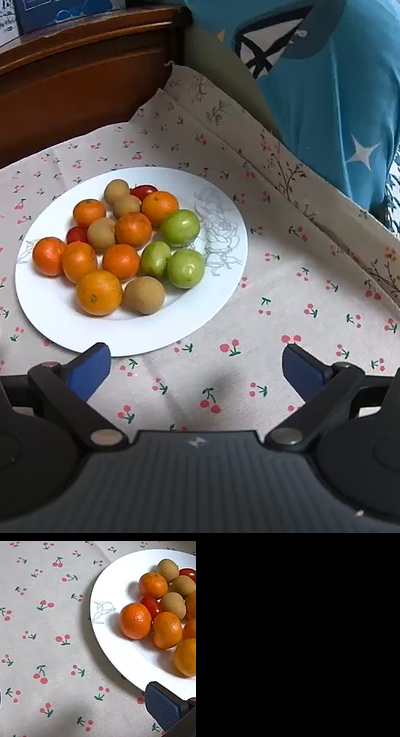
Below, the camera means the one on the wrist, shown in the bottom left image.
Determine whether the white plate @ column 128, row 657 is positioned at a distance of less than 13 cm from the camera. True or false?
false
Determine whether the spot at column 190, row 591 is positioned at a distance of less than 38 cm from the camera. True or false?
true
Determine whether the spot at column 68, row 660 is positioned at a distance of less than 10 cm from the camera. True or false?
false
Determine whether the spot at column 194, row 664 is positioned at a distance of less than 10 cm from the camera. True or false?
false
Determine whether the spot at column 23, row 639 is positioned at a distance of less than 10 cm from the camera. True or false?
false
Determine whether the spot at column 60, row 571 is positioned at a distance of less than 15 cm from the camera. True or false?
false
